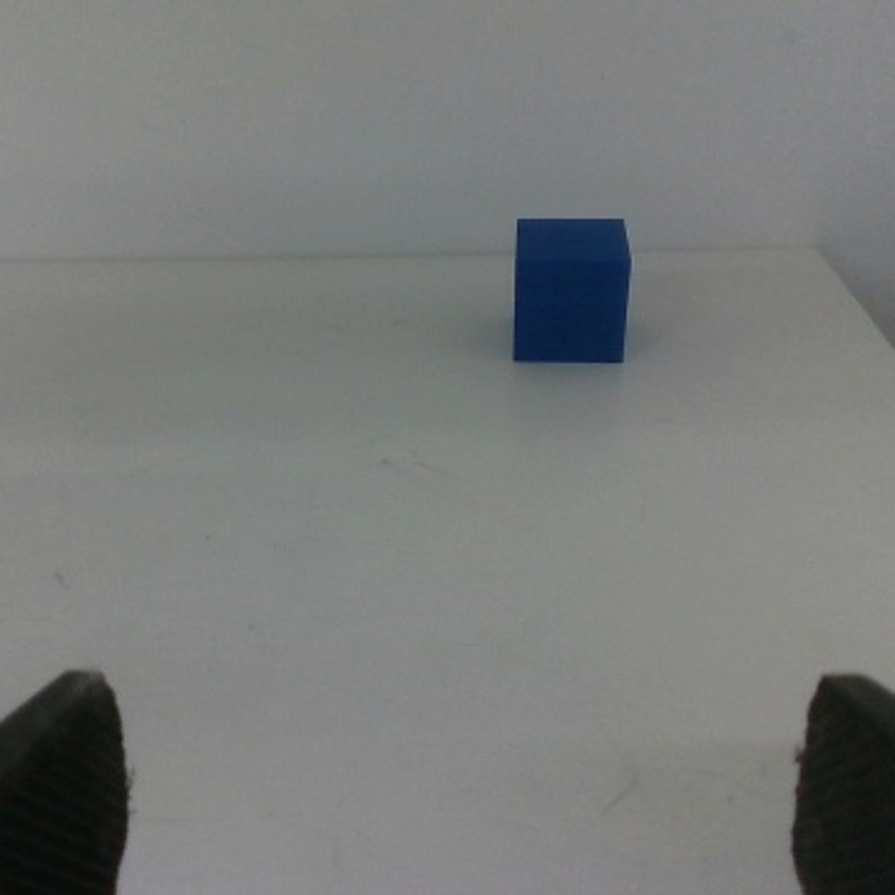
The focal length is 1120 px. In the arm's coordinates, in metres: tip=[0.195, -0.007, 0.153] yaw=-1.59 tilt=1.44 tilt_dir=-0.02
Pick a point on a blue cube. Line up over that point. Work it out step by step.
Blue cube: pixel (570, 289)
Spot straight below the gripper: below the image
Gap right in the image ≈ 0.065 m
Gap up in the image ≈ 0.384 m
Image right, in the arm's axes = (cos(yaw), sin(yaw)) = (cos(-1.59), sin(-1.59)) = (-0.019, -1.000)
Image up, in the arm's axes = (-sin(yaw), cos(yaw)) = (1.000, -0.019)
Move = gap right × image right + gap up × image up = 0.065 × (-0.019, -1.000) + 0.384 × (1.000, -0.019) = (0.383, -0.072) m
Target = tip + move = (0.195, -0.007) + (0.383, -0.072) = (0.578, -0.079) m
Distance to move = √(0.383² + (-0.072)²) = 0.390 m
Lined up before the move (within 0.02 m)? 0.390 ≥ 0.02, so no
